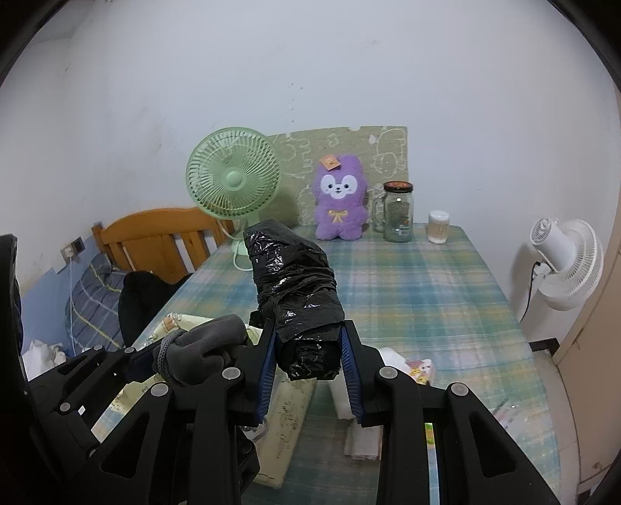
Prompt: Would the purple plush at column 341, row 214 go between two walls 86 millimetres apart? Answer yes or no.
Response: no

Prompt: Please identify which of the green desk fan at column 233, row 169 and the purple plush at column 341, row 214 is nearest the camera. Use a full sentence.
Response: From the camera's viewpoint, the closer of the green desk fan at column 233, row 169 and the purple plush at column 341, row 214 is the green desk fan.

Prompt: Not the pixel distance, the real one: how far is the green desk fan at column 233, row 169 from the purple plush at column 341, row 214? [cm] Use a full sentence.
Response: The distance separating the green desk fan at column 233, row 169 and the purple plush at column 341, row 214 is roughly 27.2 centimetres.

